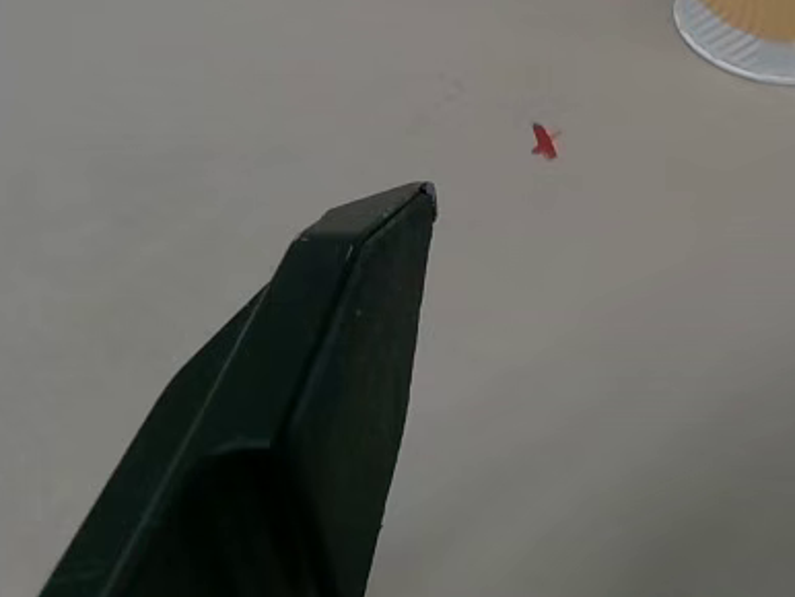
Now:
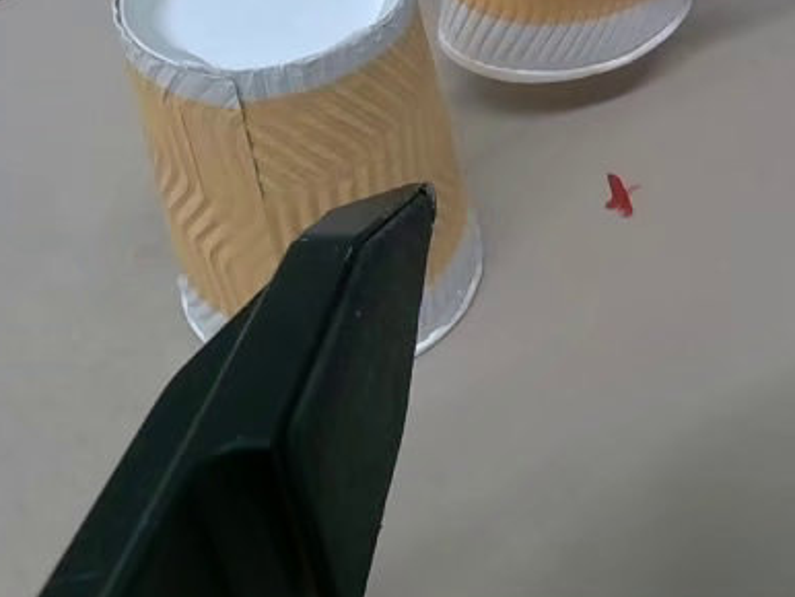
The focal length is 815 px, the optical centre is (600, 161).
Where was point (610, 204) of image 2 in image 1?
[536, 151]
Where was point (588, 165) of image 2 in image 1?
[509, 114]
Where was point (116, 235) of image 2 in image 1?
[91, 210]
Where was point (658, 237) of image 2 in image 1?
[578, 175]
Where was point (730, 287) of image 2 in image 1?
[643, 212]
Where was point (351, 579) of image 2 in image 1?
on the gripper
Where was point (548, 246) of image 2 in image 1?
[482, 189]
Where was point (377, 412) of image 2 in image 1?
on the gripper
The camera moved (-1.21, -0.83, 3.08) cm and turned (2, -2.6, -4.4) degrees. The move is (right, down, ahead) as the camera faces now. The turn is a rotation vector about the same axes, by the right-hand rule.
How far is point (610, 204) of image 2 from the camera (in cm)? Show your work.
In image 1: (536, 151)
Lens distortion: small
Corrected for the turn = (536, 151) rotated by (-2, 2.6, 4.4) degrees = (573, 176)
Disparity in x = 573 − 610 = -37 px
Pixels from centre = 573 − 600 = -27 px
Depth = (focal length × move right − pixels from centre × move ahead) ÷ disparity = (815 × (-1.21) − (-27) × 3.08) ÷ (-37) = (-986.15 − (-83.16)) ÷ (-37) = -902.99 ÷ (-37) = 24.4 cm
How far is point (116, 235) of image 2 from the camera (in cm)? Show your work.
In image 1: (91, 210)
Lens distortion: too large to triangulate
Estimated depth ≈ 21.8 cm
